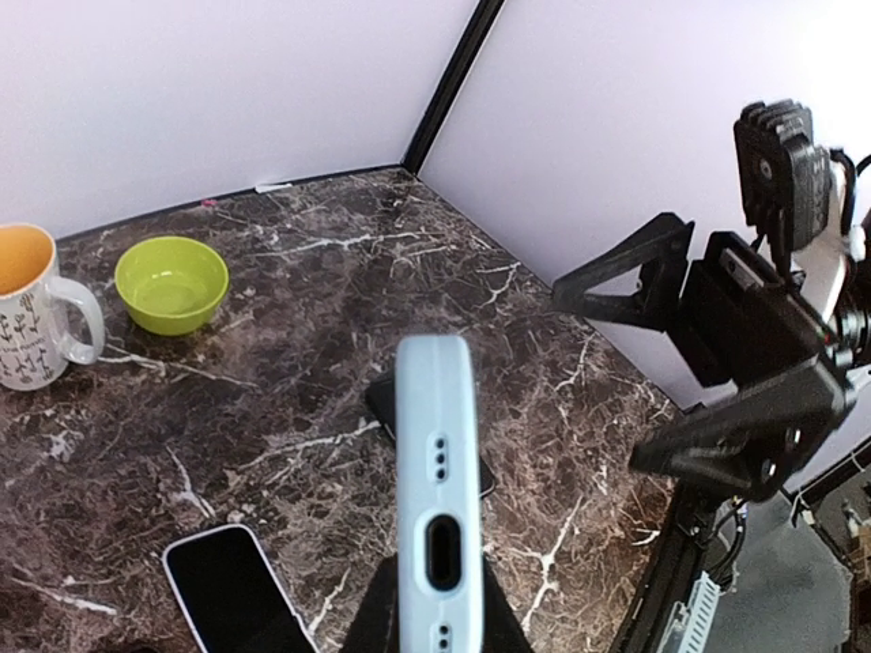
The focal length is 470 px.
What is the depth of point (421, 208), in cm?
77.7
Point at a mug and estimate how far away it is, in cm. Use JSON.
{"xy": [37, 343], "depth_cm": 27.8}
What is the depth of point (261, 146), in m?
0.615
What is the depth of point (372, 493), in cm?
39.1
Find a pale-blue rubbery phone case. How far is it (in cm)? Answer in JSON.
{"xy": [437, 422], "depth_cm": 6.9}
